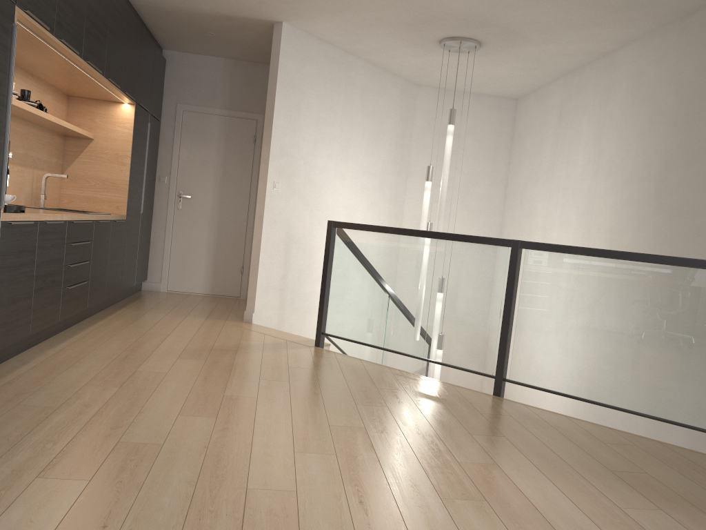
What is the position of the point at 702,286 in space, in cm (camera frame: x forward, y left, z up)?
(323, -184, -11)

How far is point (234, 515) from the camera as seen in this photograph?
1.99 m

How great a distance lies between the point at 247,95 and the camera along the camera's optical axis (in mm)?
6955

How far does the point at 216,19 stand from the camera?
5.54 meters

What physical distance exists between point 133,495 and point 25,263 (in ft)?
6.59

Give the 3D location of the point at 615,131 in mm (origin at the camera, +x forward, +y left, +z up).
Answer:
(5076, -2178, 1107)

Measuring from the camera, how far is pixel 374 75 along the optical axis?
652 cm

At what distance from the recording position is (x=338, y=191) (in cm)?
628

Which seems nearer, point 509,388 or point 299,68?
point 299,68

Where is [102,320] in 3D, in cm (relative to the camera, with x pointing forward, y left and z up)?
(496, 203, -45)

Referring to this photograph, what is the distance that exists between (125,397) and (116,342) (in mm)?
1268

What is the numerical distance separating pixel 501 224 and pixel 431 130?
1.41m

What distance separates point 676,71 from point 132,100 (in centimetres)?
445

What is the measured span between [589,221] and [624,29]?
1.57m

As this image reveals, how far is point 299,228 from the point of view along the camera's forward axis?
5.89m

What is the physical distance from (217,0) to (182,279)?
3.19m

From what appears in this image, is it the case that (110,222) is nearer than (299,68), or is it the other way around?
(110,222)

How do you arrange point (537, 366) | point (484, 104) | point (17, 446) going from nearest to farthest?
point (17, 446) < point (537, 366) < point (484, 104)

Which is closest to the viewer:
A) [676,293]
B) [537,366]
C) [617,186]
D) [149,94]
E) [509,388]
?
[676,293]

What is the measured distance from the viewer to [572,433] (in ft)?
10.8

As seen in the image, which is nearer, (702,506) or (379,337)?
(702,506)

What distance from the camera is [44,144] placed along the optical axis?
5.14 m

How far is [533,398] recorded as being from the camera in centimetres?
609
